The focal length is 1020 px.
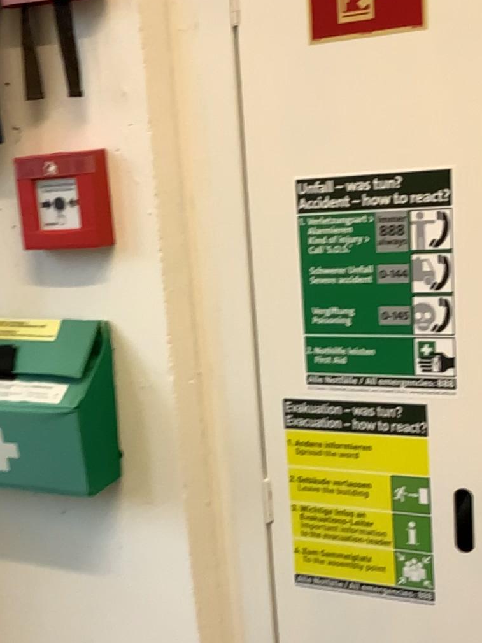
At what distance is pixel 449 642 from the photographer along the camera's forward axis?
1.40 metres

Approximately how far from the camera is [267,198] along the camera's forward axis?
4.53ft

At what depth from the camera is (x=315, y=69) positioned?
1315mm

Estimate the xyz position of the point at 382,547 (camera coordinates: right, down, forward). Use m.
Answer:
(0.19, 0.31, 1.41)

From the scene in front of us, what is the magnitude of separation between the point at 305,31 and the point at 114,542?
78 cm

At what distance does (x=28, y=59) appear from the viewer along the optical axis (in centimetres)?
143

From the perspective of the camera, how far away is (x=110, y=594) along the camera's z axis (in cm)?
156

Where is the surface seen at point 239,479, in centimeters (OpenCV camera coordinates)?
(0, 23, 149)

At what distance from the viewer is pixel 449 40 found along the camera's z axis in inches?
49.0

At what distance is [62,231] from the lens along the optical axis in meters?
1.43

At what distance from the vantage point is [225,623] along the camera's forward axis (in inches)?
60.6

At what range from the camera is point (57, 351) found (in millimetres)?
1458

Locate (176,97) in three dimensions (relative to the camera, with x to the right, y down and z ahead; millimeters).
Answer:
(-87, -300, 1381)

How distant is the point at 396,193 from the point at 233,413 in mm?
391
